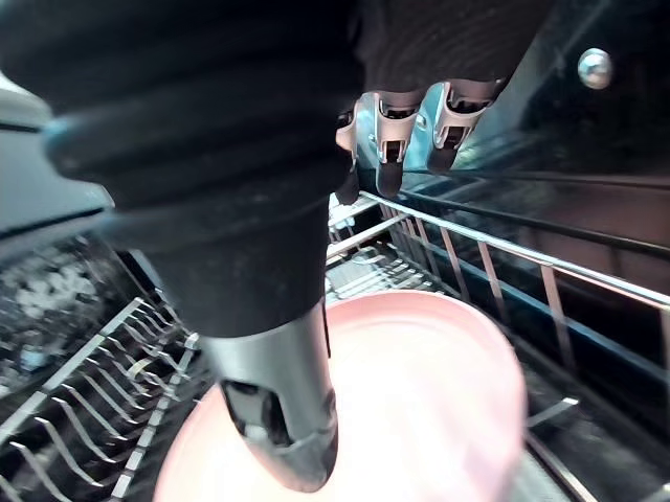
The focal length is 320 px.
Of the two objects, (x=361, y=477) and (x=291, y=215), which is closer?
(x=291, y=215)

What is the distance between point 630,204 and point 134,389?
46.6 centimetres

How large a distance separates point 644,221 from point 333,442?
0.15m

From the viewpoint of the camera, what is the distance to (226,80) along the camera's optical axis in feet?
0.14

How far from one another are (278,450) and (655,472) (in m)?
0.16

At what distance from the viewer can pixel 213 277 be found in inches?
2.13

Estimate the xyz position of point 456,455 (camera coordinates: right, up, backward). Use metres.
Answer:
(0.061, -0.090, -0.149)

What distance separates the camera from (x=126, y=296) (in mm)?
464

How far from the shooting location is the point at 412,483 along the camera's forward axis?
148 millimetres

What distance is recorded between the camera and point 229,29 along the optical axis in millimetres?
39

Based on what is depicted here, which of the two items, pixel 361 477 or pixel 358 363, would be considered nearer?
pixel 361 477

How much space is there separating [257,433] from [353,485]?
0.399ft

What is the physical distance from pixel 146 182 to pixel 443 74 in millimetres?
73

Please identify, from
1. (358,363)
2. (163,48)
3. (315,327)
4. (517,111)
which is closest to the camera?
(163,48)

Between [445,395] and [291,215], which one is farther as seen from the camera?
[445,395]

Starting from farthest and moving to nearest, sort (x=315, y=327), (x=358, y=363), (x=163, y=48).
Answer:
(x=358, y=363) → (x=315, y=327) → (x=163, y=48)

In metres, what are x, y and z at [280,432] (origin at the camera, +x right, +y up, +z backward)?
(-0.010, -0.035, -0.066)

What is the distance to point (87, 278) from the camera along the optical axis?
0.40 meters

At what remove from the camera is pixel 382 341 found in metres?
0.23

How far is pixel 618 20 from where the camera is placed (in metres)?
0.10

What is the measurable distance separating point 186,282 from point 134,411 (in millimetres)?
391

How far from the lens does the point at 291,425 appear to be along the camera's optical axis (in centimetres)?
6.7

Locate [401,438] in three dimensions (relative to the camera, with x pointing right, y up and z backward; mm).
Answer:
(40, -94, -170)
